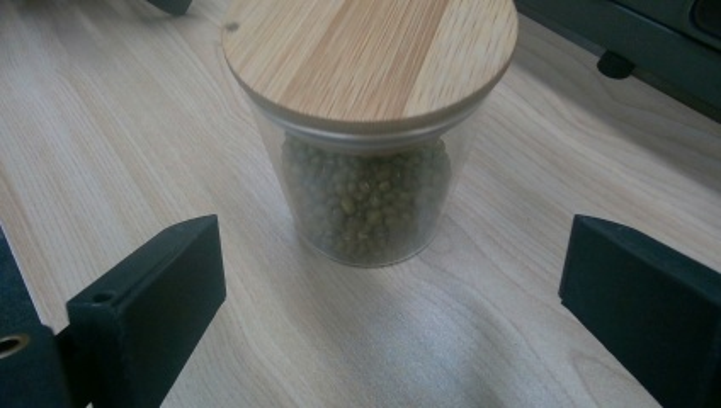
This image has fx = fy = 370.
Question: Is it the case that the bean jar at [369, 135] is closer to the camera than the surface at [572, 191]?
Answer: yes

Question: Could you estimate how far the surface at [283, 46] is from the camera (millimeters)? Leave out the unit.
Answer: 77

Question: Distance of the surface at [182, 181] from camera < 200 millimeters?
Answer: yes

Question: How far does the camera sit from the surface at [357, 41] (millimeters)? Leave out the unit.
Answer: 78

